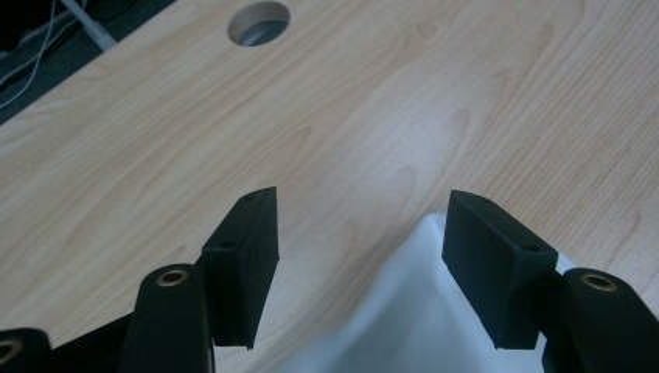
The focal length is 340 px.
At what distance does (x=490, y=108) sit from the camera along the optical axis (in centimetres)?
19.1

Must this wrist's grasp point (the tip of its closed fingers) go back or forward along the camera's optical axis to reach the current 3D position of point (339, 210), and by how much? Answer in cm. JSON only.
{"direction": "forward", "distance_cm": 6.5}

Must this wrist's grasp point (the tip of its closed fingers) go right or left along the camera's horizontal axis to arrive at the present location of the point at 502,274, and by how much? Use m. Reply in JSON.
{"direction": "right", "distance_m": 0.028}

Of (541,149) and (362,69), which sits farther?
(362,69)

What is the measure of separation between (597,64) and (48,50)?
196.7 centimetres

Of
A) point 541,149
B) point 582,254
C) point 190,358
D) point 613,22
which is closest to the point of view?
point 190,358

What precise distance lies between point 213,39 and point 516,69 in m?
0.212

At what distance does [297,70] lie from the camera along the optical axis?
0.227 metres

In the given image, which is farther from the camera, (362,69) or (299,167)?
(362,69)

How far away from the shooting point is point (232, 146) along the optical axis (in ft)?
0.684

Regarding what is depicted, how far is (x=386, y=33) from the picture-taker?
22.9cm

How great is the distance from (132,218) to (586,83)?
0.889ft

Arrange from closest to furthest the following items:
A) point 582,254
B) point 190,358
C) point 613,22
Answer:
1. point 190,358
2. point 582,254
3. point 613,22

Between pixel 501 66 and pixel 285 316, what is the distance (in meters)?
0.188

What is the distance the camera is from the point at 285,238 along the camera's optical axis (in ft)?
0.579

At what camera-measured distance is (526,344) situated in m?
0.073

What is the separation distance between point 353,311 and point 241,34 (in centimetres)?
21.8

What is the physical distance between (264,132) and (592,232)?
17.8 cm

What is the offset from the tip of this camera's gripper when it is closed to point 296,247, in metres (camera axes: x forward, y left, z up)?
(0.060, 0.027, -0.024)

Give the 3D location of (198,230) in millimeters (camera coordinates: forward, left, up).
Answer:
(187, 73, -24)

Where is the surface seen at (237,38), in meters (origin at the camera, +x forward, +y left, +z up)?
(0.257, 0.071, 0.114)

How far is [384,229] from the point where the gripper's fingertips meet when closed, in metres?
0.061

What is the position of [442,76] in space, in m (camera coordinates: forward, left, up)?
(0.206, -0.069, 0.067)

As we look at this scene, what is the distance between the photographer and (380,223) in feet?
0.564

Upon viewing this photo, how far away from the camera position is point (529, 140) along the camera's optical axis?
17.8 centimetres

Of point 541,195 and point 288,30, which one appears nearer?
point 541,195

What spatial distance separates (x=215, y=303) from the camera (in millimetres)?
73
